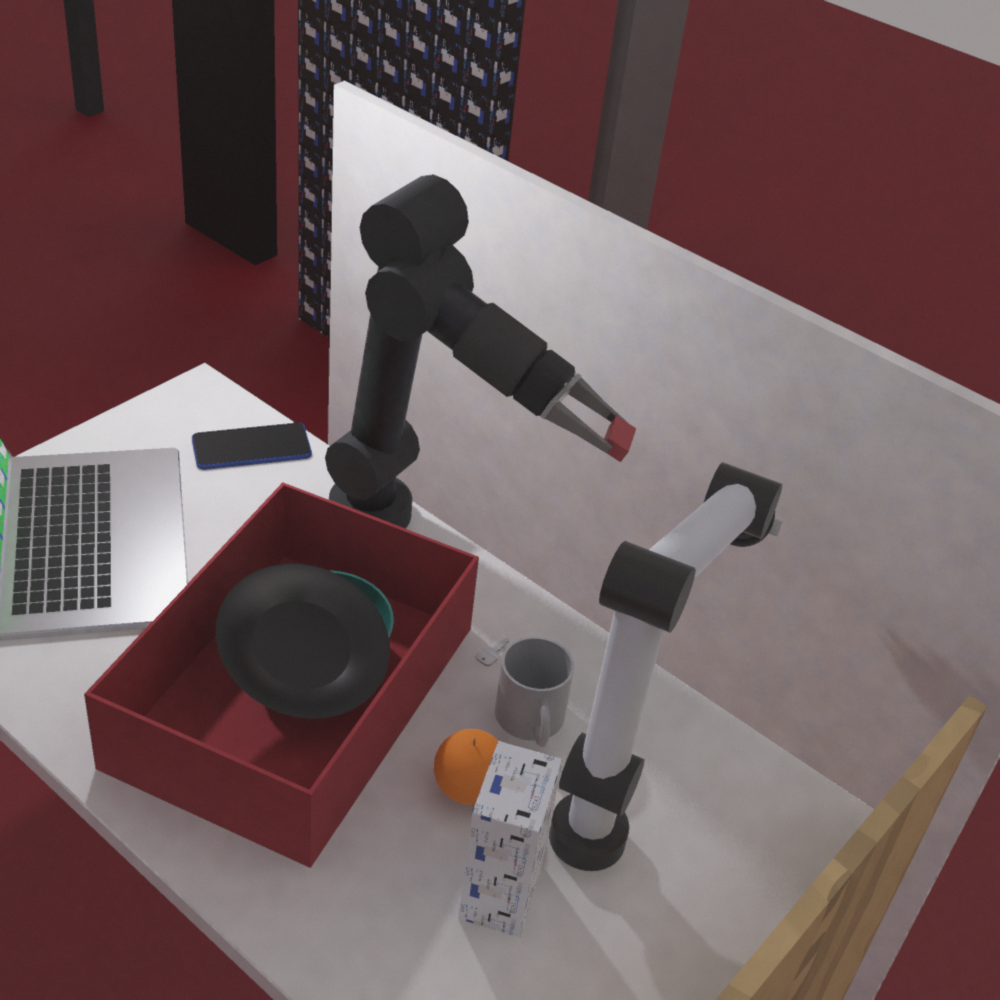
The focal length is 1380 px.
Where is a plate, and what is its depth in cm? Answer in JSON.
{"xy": [302, 641], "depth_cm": 151.2}
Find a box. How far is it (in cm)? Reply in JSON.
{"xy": [508, 838], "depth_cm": 126.1}
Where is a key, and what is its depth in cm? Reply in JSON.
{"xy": [490, 654], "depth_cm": 163.2}
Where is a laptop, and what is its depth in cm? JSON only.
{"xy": [89, 541], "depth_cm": 169.8}
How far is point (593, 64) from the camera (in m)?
5.006
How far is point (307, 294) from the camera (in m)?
3.520
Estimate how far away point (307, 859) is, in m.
1.385
